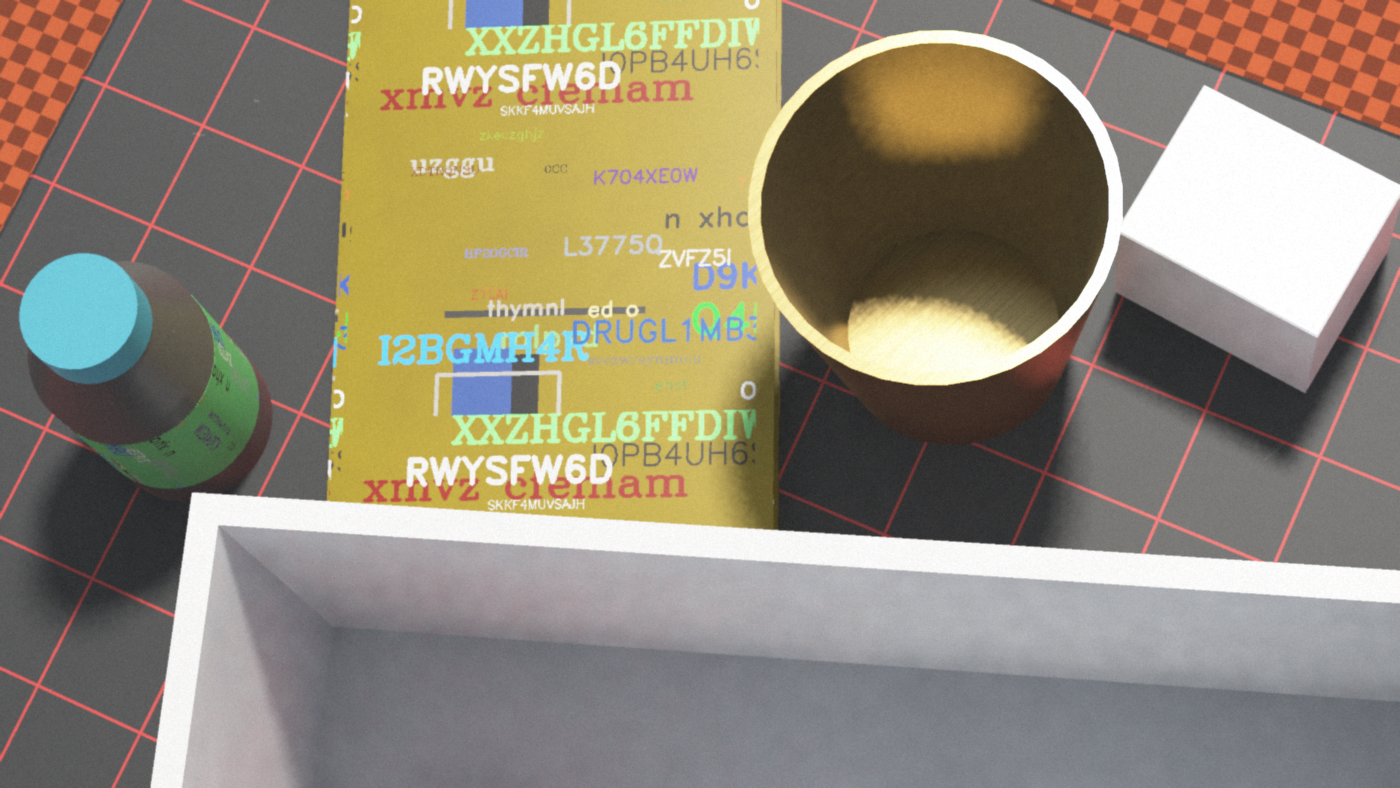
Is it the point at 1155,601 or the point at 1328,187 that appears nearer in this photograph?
the point at 1155,601

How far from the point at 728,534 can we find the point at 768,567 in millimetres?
13

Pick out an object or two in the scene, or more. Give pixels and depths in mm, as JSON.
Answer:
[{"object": "block", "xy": [1255, 238], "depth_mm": 808}, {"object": "cup", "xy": [938, 228], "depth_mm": 868}]

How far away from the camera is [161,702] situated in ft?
2.83

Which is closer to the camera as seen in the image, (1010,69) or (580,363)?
(1010,69)

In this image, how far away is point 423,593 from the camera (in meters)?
0.80

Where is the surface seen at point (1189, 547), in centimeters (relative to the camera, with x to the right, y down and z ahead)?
(12.9, 4.0, 84.0)

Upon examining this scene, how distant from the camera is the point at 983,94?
795mm

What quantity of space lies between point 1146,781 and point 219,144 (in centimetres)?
31.5

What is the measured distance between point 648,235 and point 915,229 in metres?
0.07

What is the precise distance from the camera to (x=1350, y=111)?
1.73 meters

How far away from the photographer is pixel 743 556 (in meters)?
0.73

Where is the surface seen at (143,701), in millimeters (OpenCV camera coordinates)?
(-151, 83, 864)

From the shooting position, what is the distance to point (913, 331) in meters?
0.86

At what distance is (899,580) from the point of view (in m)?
0.74

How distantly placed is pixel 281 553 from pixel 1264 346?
0.853 feet

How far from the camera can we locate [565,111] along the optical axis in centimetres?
88.0

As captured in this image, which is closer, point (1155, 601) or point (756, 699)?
point (1155, 601)
